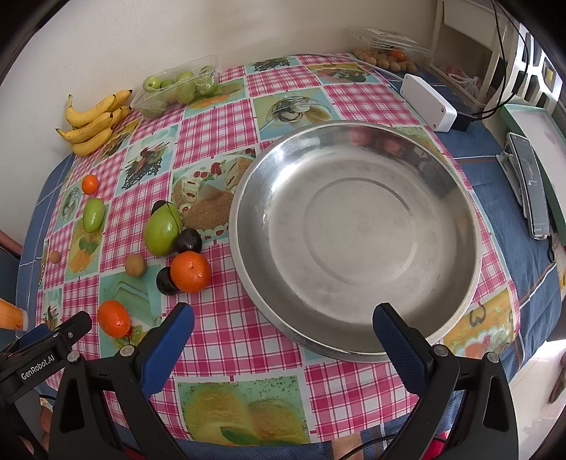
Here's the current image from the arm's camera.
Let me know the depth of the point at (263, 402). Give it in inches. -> 5.6 in
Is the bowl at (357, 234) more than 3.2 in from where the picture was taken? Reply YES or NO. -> YES
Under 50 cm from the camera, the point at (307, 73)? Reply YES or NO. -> YES
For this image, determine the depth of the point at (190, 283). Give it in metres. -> 0.168 m
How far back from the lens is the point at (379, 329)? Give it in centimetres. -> 9.5 cm
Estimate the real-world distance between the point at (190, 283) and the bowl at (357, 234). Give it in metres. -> 0.154 m
